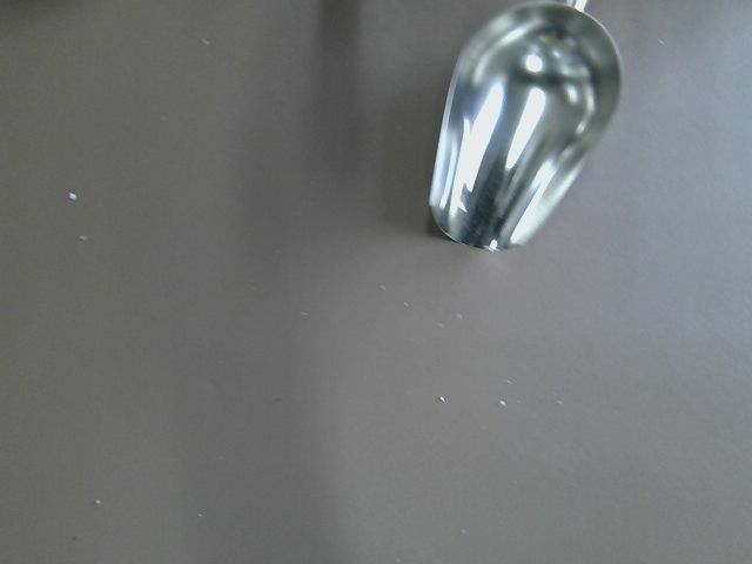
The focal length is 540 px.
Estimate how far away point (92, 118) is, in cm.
35.1
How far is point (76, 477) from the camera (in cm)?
34.7
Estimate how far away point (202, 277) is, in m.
0.35
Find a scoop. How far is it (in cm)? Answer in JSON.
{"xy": [534, 88], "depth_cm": 32.6}
